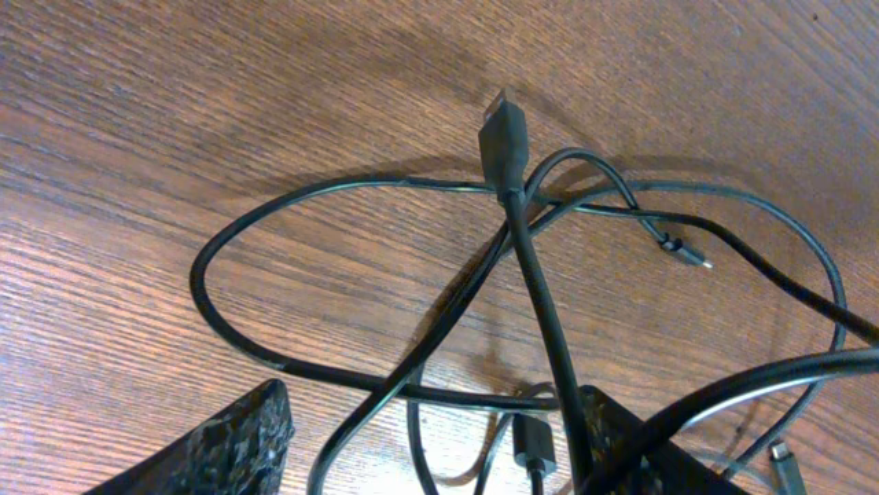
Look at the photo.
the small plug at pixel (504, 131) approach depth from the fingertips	6.2 centimeters
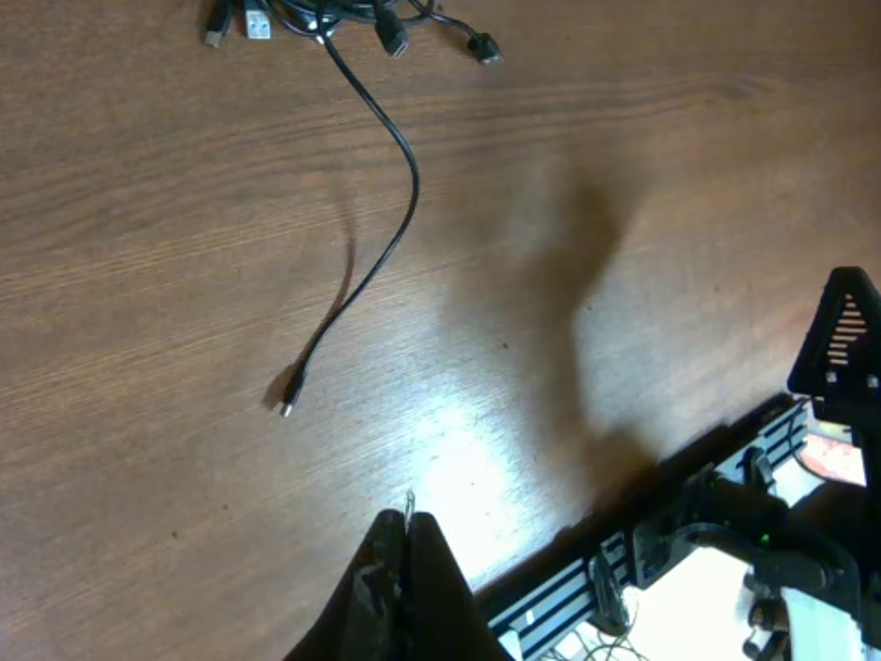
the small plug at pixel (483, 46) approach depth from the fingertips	34.4 centimeters
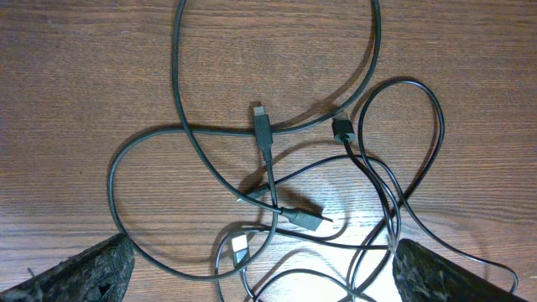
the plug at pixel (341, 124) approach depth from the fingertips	12.4 centimeters
